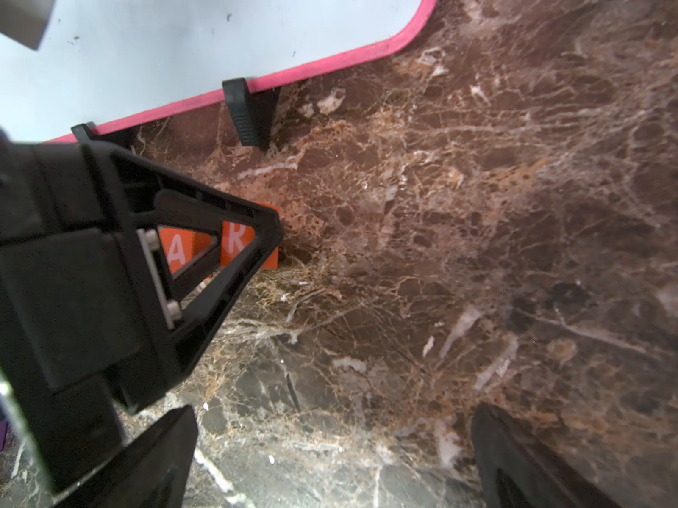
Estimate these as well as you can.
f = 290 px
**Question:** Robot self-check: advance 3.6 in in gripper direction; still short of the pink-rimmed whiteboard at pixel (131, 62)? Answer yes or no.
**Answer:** yes

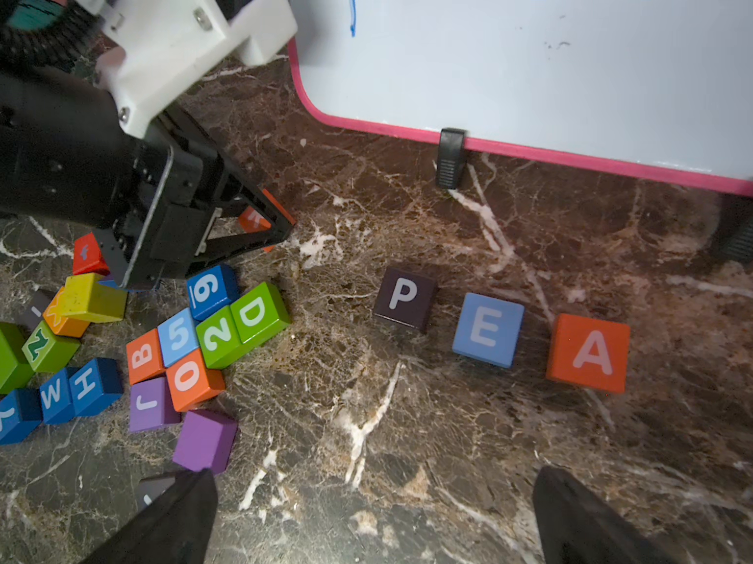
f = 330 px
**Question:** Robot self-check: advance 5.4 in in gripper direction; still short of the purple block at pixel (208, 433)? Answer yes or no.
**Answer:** no

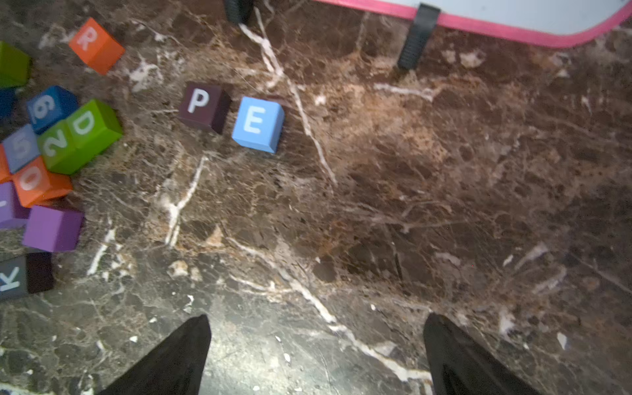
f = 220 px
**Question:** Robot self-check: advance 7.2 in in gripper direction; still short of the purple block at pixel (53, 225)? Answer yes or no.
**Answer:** no

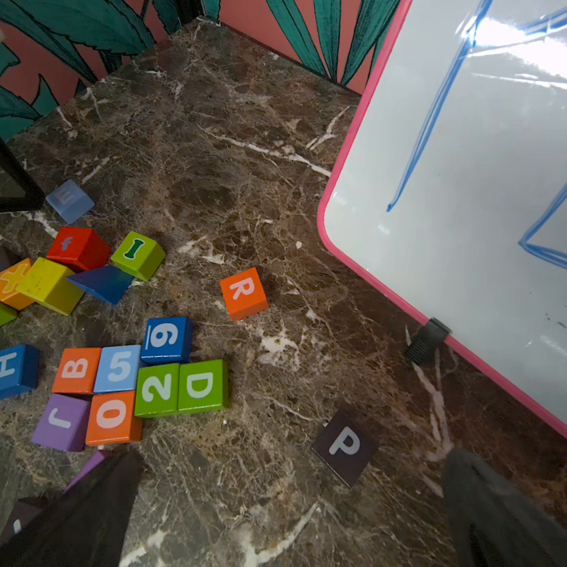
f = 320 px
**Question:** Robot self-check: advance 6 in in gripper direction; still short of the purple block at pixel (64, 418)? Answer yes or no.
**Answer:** no

